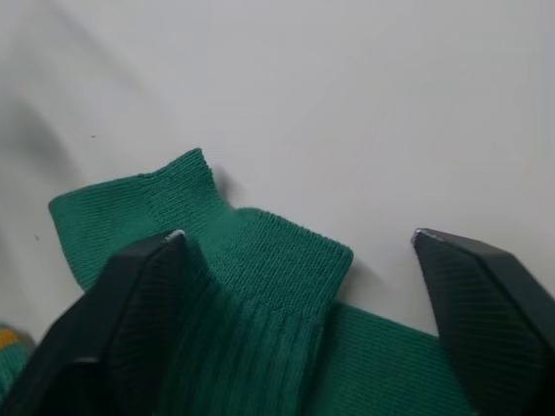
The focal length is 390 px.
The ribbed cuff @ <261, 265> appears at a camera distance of 0.099 m.
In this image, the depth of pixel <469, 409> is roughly 0.080 m.
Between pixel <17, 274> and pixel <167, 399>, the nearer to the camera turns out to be pixel <167, 399>.
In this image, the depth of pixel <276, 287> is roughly 0.095 m.
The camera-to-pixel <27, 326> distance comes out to 0.117 m.
